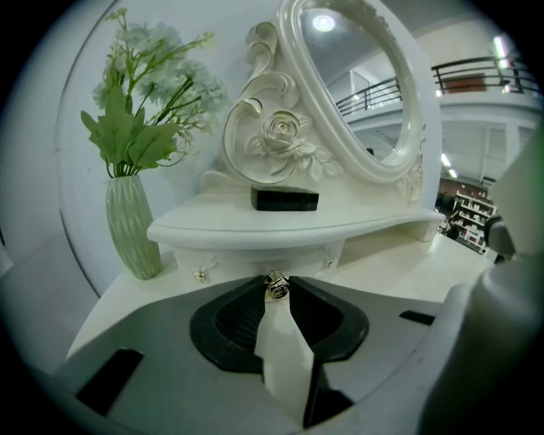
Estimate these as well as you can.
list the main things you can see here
A green vase with pale flowers, a white vanity with a mirror and carved rose trim, a small black box, and a gripper holding a small metallic object.
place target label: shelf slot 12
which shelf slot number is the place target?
The place target is shelf slot 12.
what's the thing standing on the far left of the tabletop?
a ribbed green vase of flowers
Out of the spot at x=305, y=243 and the spot at x=325, y=112, which one is the farther away? Answer in a sentence.
Between the spot at x=325, y=112 and the spot at x=305, y=243, the one that lies farther from the camera is the spot at x=325, y=112.
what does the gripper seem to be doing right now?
It seems to be handling a small metallic object in front of the white vanity, maybe grasping a drawer knob.
